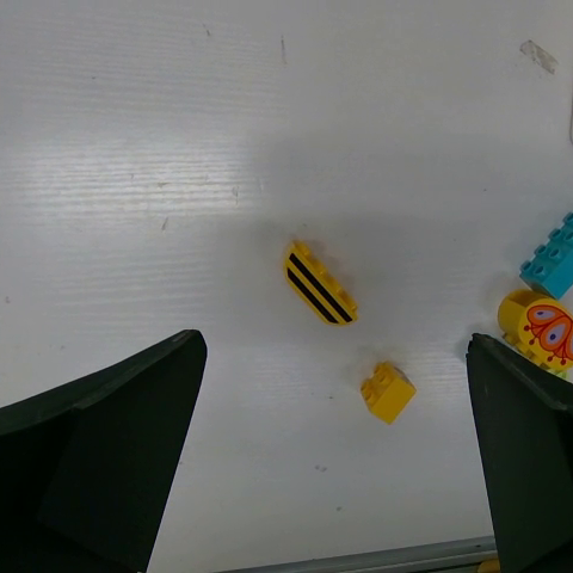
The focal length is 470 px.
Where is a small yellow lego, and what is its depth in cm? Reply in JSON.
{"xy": [388, 390], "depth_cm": 32.1}
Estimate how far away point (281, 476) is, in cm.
35.5
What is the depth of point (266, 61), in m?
0.290
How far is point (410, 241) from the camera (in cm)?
33.1
